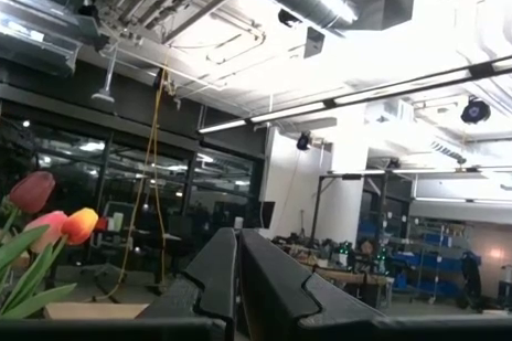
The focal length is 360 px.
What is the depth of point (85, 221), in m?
0.38
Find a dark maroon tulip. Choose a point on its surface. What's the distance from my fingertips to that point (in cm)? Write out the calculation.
Where the fingertips would meet: pixel (246, 246), depth ≈ 10.9 cm
Dark maroon tulip: pixel (30, 193), depth ≈ 37.8 cm
Forward = object depth - fingertip depth = 37.8 - 10.9 = 26.9 cm
Right of the fingertips ≈ -20.2 cm
Down from the fingertips ≈ -0.9 cm
Distance = √(forward² + right² + down²) = √(26.9² + (-20.2)² + (-0.9)²) = 33.7 cm
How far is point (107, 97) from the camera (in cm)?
468.4
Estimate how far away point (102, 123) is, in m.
4.68
